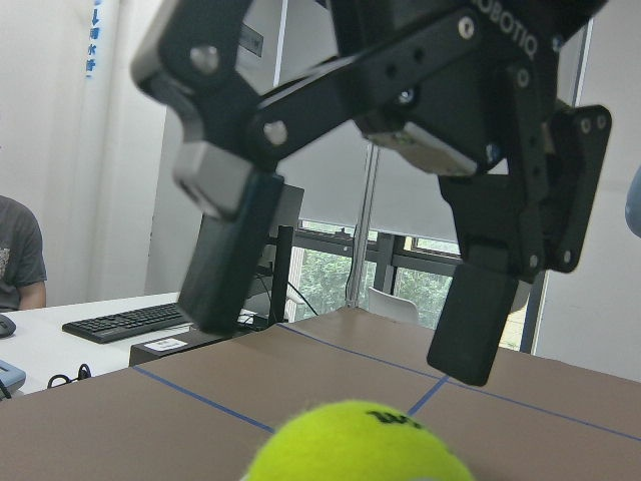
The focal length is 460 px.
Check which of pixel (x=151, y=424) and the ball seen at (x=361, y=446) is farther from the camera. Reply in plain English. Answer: I'd go with pixel (x=151, y=424).
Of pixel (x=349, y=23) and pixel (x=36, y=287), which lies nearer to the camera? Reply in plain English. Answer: Pixel (x=349, y=23) is nearer.
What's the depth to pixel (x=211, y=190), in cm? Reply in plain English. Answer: The camera is 9.9 cm from pixel (x=211, y=190).
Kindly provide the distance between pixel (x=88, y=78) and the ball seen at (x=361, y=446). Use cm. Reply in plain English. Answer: About 255.5 cm, straight-line.
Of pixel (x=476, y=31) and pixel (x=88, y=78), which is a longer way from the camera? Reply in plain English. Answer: I'd go with pixel (x=88, y=78).
